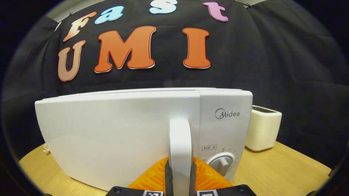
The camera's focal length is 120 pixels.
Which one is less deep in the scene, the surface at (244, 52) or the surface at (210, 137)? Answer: The surface at (210, 137).
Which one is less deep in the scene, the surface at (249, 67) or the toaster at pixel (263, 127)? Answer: The toaster at pixel (263, 127).
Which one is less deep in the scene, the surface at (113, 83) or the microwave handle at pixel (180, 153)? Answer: The microwave handle at pixel (180, 153).
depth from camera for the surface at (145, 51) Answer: Approximately 61.2 cm.
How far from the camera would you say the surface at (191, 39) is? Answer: Approximately 61.0 cm.
